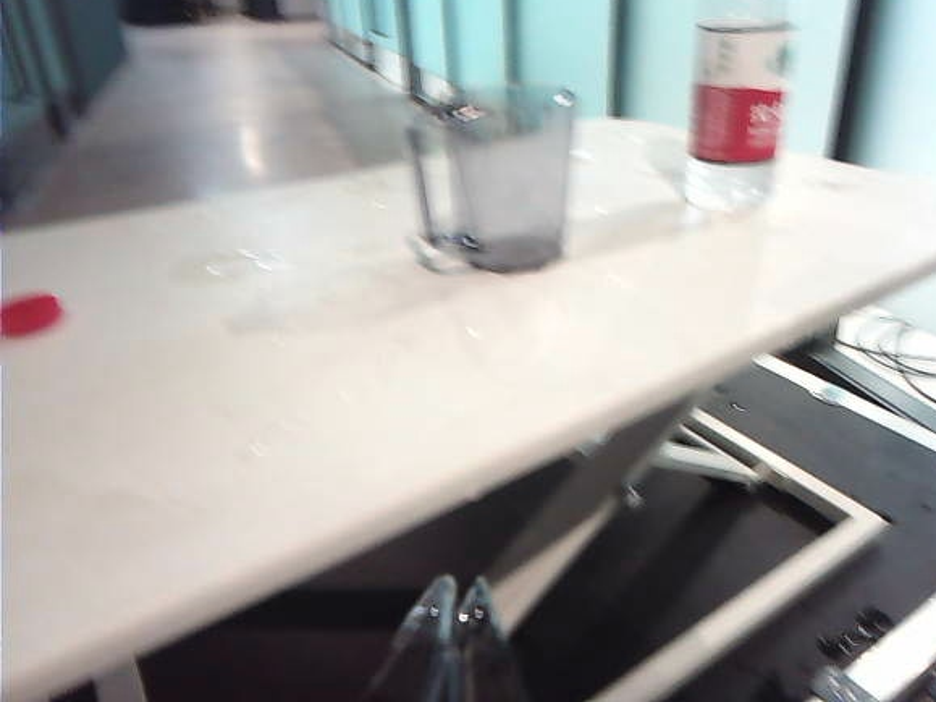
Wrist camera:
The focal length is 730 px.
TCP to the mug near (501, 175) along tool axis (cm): 35
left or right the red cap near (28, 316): left
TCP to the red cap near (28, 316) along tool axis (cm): 29
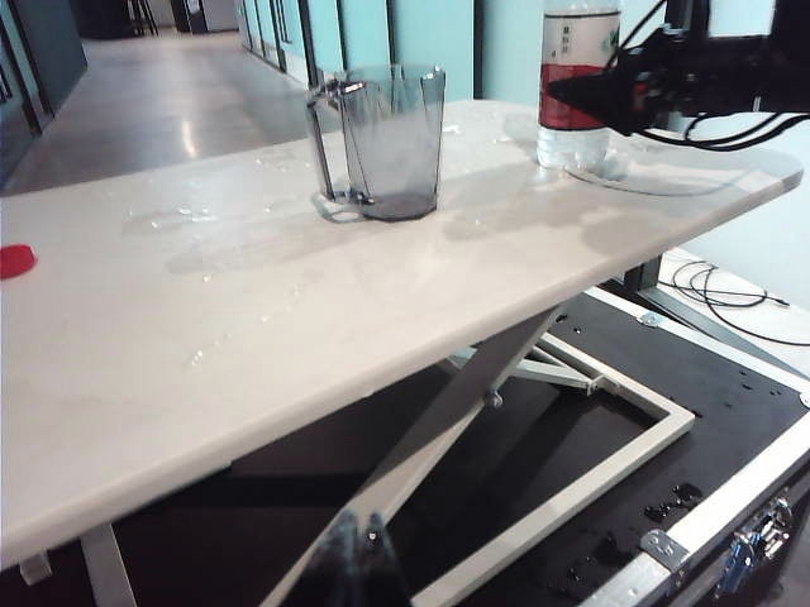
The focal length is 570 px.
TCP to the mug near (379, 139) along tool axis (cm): 35
